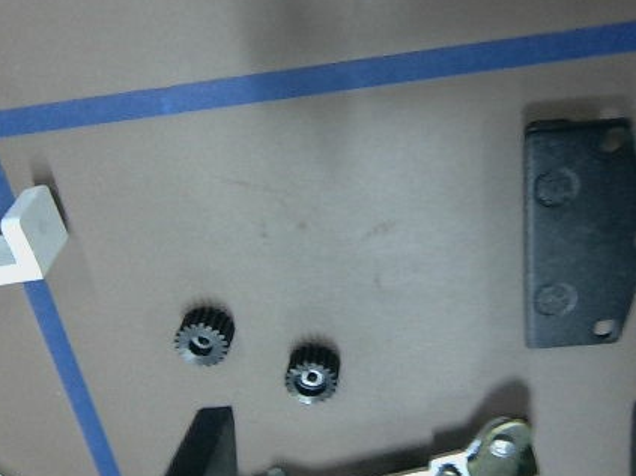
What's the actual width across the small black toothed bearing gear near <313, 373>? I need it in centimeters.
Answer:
approximately 2.1 cm
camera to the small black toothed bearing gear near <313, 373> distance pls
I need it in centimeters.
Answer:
approximately 27.9 cm
